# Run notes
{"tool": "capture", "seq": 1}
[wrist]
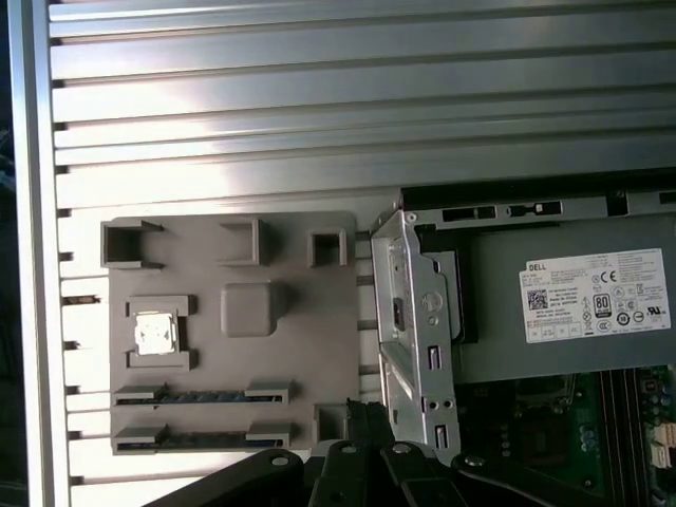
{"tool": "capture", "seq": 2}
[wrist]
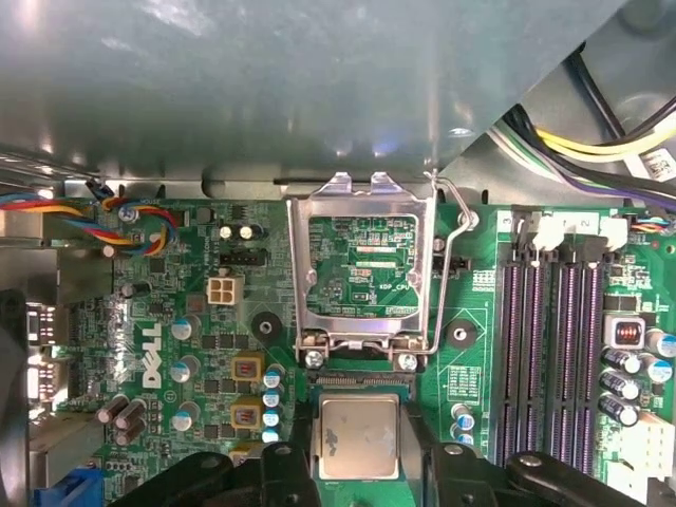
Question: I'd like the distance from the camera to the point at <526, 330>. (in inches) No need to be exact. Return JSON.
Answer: {"estimate_in": 6}

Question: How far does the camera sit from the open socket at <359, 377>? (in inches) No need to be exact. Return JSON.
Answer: {"estimate_in": 6}

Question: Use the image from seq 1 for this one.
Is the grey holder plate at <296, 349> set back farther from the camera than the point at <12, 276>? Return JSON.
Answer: {"estimate": false}

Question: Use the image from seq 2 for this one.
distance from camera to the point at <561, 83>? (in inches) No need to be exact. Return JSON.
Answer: {"estimate_in": 6}

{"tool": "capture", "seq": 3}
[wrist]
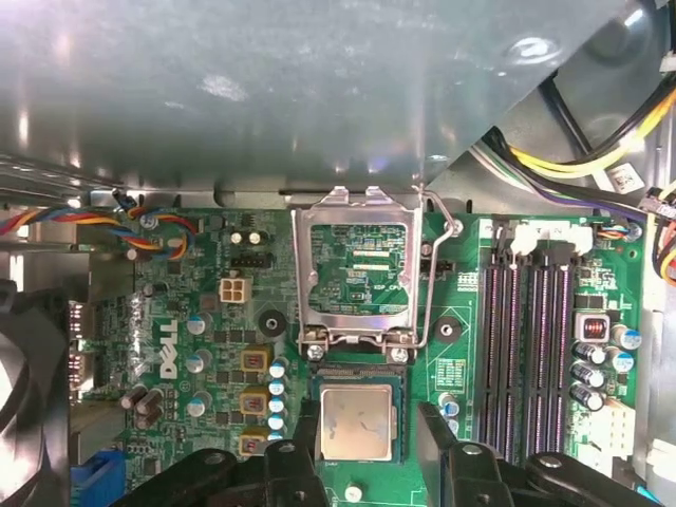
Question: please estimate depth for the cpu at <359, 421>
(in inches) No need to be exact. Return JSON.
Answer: {"estimate_in": 7}

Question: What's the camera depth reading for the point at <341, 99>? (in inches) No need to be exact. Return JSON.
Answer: {"estimate_in": 3}

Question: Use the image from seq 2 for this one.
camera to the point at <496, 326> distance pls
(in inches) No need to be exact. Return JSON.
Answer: {"estimate_in": 6}

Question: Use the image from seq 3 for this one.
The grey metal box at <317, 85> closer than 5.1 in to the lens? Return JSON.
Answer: {"estimate": true}

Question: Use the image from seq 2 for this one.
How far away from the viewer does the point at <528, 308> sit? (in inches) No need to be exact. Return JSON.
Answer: {"estimate_in": 6}

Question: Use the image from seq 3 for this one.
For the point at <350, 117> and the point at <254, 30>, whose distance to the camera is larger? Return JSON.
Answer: {"estimate": "point at <350, 117>"}

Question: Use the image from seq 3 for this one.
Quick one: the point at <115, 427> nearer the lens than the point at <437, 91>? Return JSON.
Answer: {"estimate": false}

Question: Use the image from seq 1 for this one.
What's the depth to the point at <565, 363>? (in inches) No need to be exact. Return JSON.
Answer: {"estimate_in": 9}

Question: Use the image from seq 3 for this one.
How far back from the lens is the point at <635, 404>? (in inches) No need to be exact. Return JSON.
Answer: {"estimate_in": 7}

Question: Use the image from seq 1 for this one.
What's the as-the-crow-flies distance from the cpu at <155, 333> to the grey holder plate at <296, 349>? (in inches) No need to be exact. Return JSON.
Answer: {"estimate_in": 5}

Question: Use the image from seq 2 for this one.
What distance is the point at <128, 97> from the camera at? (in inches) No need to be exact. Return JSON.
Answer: {"estimate_in": 3}

